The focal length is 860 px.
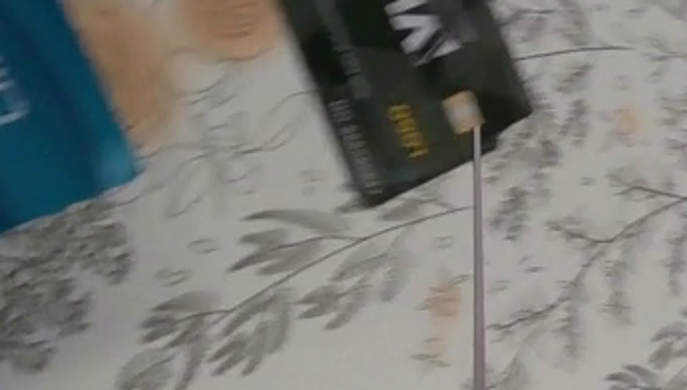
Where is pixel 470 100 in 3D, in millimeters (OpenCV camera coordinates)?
(38, -28, 258)

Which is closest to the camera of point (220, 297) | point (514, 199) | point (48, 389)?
point (48, 389)

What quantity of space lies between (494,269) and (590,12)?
9.6 centimetres

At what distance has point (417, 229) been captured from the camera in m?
0.24

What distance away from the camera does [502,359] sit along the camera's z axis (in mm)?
253

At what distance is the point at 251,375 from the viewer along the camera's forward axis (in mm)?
218

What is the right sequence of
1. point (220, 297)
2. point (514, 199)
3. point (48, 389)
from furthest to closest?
point (514, 199)
point (220, 297)
point (48, 389)

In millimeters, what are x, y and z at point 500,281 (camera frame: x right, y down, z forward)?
(48, 26, 256)

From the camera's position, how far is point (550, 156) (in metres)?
0.27

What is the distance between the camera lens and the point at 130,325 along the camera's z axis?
0.21 m

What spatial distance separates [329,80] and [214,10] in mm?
34

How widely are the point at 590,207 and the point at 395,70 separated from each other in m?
0.08

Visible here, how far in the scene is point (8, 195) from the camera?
199 mm

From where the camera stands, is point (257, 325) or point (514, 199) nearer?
point (257, 325)

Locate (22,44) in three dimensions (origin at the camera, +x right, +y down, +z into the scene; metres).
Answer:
(-0.069, -0.032, 0.204)

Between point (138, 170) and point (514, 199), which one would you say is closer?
point (138, 170)

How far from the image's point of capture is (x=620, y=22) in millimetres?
293

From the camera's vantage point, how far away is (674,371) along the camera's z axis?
11.29 inches

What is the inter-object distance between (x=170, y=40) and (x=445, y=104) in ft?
0.26

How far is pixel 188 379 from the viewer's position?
211mm

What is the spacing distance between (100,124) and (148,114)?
1.1 cm

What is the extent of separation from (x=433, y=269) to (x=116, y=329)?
0.09 metres
